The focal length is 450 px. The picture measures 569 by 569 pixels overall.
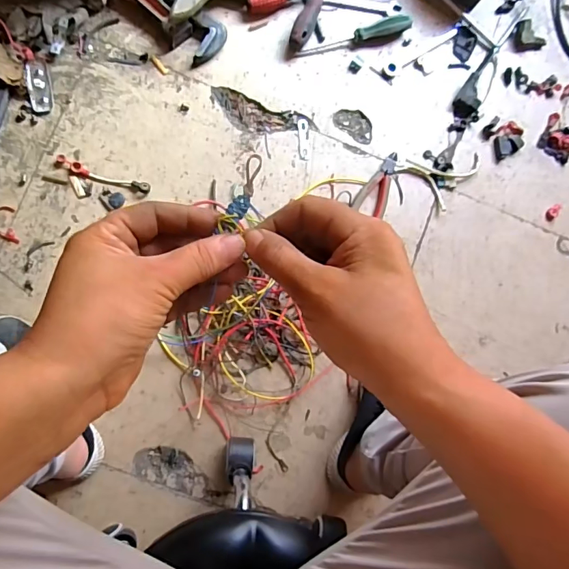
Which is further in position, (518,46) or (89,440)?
(518,46)

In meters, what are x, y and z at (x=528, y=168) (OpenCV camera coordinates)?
(0.402, -0.191, 0.807)

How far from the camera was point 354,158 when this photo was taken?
752 millimetres

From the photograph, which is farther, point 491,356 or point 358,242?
point 491,356

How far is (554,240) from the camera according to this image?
2.644 ft

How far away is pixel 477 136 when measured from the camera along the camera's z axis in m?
0.80

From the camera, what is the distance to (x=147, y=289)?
21.5 cm

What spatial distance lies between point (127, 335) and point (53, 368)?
0.04 m

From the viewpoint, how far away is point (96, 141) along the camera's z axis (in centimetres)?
68.1

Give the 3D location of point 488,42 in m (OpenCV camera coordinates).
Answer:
(0.331, -0.395, 0.801)

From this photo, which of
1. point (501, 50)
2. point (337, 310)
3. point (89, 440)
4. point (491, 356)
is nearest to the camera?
point (337, 310)

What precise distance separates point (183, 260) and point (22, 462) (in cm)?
12.3

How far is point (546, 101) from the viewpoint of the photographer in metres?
0.83

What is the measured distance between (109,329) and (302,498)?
1.868 ft

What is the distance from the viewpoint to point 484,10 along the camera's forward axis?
0.83 meters

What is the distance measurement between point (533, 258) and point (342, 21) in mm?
502

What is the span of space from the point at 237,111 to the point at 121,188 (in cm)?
22.2

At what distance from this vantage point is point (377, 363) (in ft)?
0.72

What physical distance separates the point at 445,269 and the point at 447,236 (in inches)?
2.16

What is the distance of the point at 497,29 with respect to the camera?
83.1 cm

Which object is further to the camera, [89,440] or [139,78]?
[139,78]

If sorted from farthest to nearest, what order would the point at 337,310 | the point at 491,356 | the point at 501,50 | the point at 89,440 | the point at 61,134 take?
the point at 501,50, the point at 491,356, the point at 61,134, the point at 89,440, the point at 337,310

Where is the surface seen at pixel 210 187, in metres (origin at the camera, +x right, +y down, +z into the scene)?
(-0.117, -0.149, 0.705)
